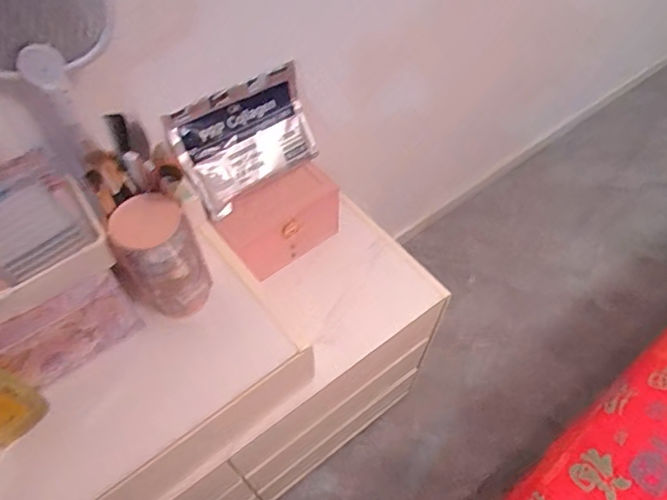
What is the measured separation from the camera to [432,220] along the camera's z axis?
1.754 meters

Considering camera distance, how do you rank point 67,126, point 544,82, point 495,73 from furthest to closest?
1. point 544,82
2. point 495,73
3. point 67,126

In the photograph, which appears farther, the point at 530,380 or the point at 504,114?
the point at 504,114

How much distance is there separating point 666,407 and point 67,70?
1045 millimetres

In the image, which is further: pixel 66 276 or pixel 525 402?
pixel 525 402

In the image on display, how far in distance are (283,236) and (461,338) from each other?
2.821 ft

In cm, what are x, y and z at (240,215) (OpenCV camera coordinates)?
(-16.7, -6.1, 85.4)

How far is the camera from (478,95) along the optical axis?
5.571ft

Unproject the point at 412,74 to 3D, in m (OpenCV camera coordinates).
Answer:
(0.231, -0.520, 1.457)

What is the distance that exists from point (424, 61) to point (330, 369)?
1.046m

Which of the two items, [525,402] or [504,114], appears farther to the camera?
[504,114]

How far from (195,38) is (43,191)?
0.356m

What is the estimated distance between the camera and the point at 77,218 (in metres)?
0.564

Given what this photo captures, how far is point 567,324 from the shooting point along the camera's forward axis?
159.8 centimetres

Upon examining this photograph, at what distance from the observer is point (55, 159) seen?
1.772ft

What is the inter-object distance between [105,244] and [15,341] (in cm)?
16.3

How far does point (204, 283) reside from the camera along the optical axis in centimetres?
73.1

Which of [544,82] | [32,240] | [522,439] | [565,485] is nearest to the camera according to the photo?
[32,240]

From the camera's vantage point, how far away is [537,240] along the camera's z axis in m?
1.732

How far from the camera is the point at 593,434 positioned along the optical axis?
84.0 cm

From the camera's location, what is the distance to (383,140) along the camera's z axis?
4.921 feet

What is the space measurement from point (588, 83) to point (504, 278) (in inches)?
36.50

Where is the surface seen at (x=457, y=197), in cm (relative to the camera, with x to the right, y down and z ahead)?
(45.7, -19.4, 182.1)
